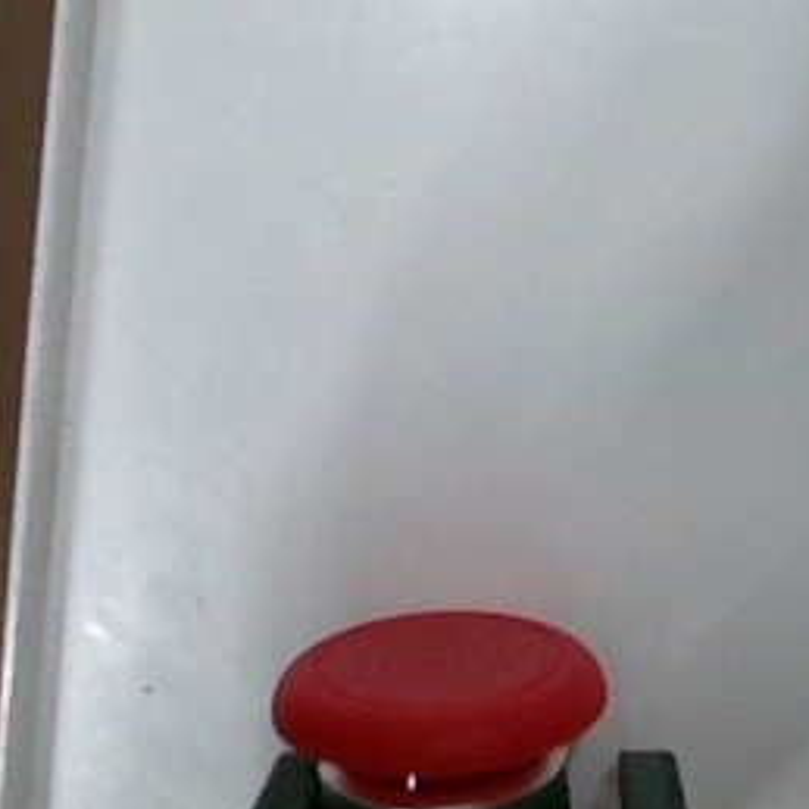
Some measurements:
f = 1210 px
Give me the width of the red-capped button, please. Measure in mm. 39 mm
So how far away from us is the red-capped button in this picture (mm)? 138 mm
